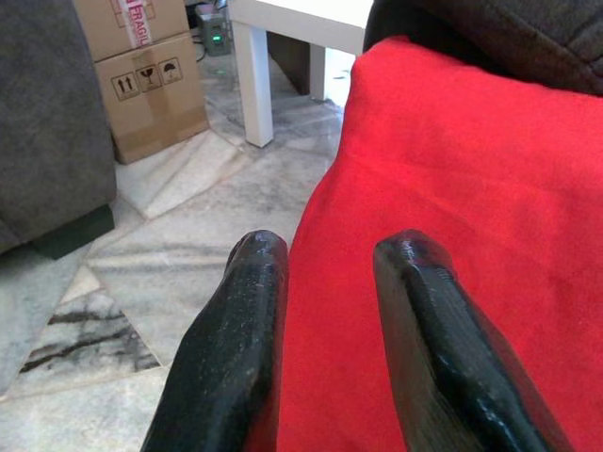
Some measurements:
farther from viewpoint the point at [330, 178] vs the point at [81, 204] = point at [81, 204]
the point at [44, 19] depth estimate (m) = 0.508
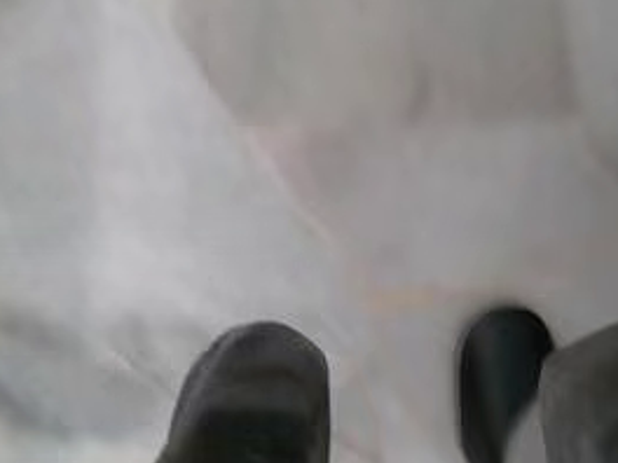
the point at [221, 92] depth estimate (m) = 0.657
